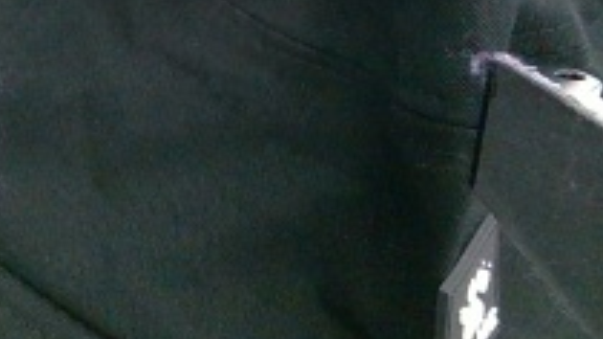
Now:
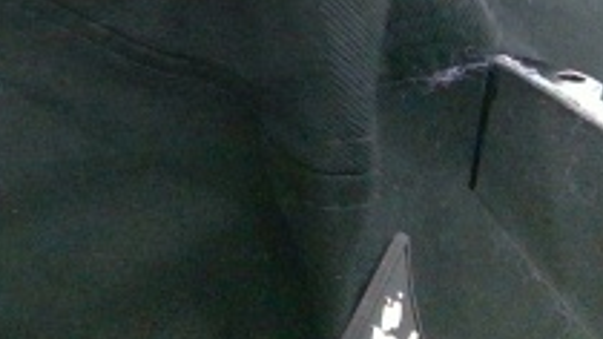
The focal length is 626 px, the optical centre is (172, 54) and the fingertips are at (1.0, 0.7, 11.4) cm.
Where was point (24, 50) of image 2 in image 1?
[177, 24]
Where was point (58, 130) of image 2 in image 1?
[198, 96]
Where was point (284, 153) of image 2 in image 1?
[415, 112]
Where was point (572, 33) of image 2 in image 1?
out of view
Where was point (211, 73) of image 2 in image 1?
[334, 62]
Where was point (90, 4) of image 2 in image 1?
out of view
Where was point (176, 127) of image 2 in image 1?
[297, 105]
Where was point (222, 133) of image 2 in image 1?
[341, 116]
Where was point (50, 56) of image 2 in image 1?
[197, 32]
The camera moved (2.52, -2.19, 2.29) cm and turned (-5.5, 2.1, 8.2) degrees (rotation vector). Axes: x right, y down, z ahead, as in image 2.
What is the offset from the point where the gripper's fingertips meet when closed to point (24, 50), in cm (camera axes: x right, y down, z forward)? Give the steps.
Match in image 1: (177, 24)
Lens distortion: small
Corrected for the turn = (177, 24) rotated by (5.5, -2.1, -8.2) degrees = (145, -35)
Shift in x = 145 - 24 = 121 px
Pixels from centre = 145 - 172 = -27 px
Depth = (focal length · move right - pixels from centre · move ahead) / shift = (626 · 2.52 - (-27) · 2.29) / 121 = (1577.52 - (-61.83)) / 121 = 1639.35 / 121 = 13.5 cm
Right of the camera = (x - centre x) · depth / focal length = (24 - 172) · 13.5 / 626 = -3.2 cm
Down from the camera = (y - centre y) · depth / focal length = (50 - 54) · 13.5 / 626 = -0.1 cm
From the fingertips = (right, down, depth) - fingertips = (-3.2, -0.1, 13.5) - (1.0, 0.7, 11.4) = (-4.2, -0.8, 2.1) cm
Between the fingers? no
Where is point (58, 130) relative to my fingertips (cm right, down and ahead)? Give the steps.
Match in image 1: (198, 96)
Lens distortion: small
Corrected for the turn = (198, 96) rotated by (5.5, -2.1, -8.2) degrees = (176, 34)
Shift in x = 176 - 58 = 118 px
Pixels from centre = 176 - 172 = 4 px
Depth = (focal length · move right - pixels from centre · move ahead) / shift = (626 · 2.52 - 4 · 2.29) / 118 = (1577.52 - 9.16) / 118 = 1568.36 / 118 = 13.3 cm
Right of the camera = (x - centre x) · depth / focal length = (58 - 172) · 13.3 / 626 = -2.4 cm
Down from the camera = (y - centre y) · depth / focal length = (130 - 54) · 13.3 / 626 = 1.6 cm
From the fingertips = (right, down, depth) - fingertips = (-2.4, 1.6, 13.3) - (1.0, 0.7, 11.4) = (-3.4, 0.9, 1.9) cm
Between the fingers? no
